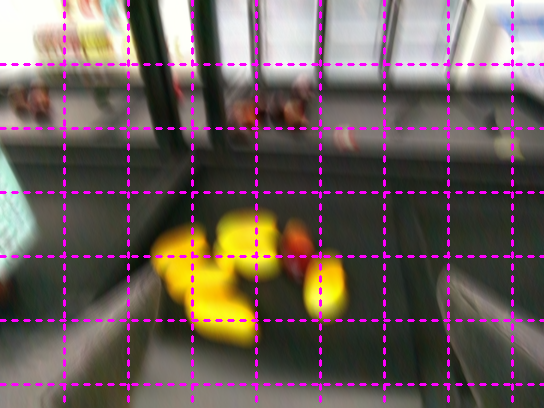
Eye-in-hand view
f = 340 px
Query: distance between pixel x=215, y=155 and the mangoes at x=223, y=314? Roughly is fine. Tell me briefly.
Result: Around 507mm, point to point.
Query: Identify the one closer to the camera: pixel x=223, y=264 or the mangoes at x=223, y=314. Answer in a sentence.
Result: The mangoes at x=223, y=314 are closer to the camera.
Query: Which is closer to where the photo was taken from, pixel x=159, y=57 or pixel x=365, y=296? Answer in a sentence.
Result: Pixel x=365, y=296 is closest.
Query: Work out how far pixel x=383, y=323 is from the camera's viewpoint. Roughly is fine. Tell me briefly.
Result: Close to 546mm.
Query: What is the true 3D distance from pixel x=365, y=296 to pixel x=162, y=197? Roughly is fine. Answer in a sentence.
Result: My estimate is 479mm.
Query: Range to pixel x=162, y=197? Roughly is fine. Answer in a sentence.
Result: Pixel x=162, y=197 sits about 762mm away.
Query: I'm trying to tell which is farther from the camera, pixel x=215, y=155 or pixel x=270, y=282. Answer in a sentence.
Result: The more distant is pixel x=215, y=155.
